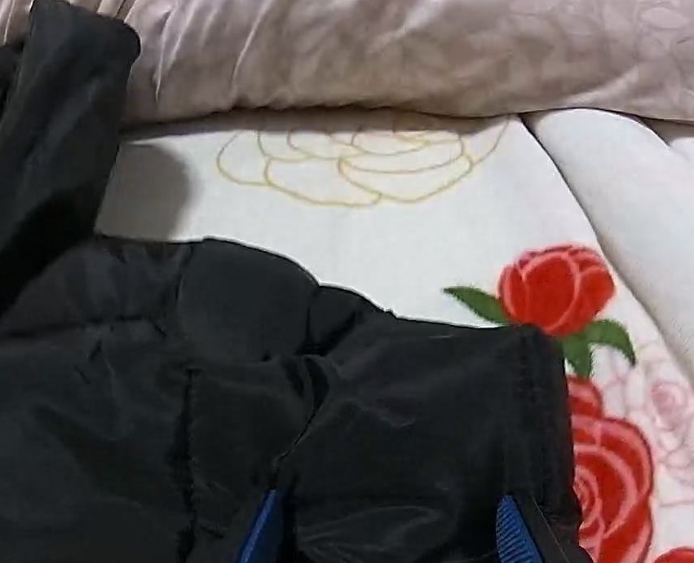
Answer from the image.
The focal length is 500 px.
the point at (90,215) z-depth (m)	0.200
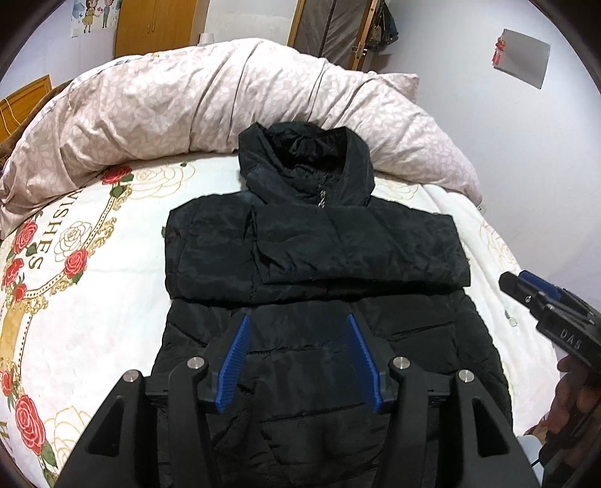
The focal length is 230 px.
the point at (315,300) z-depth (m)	0.281
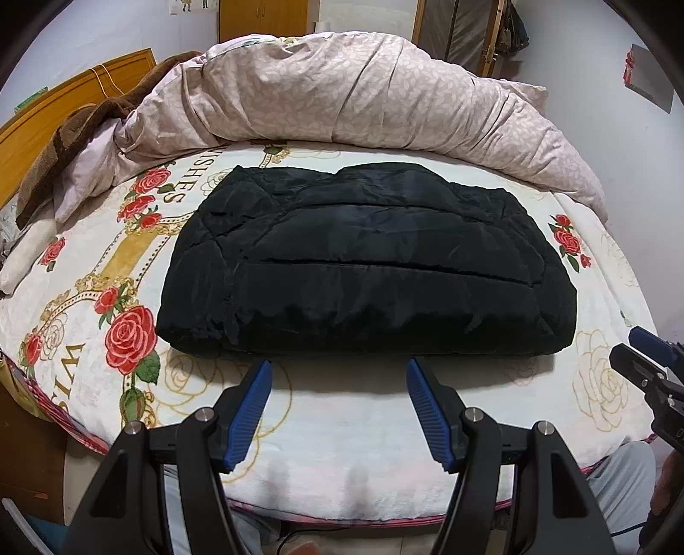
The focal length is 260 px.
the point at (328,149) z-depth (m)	0.586
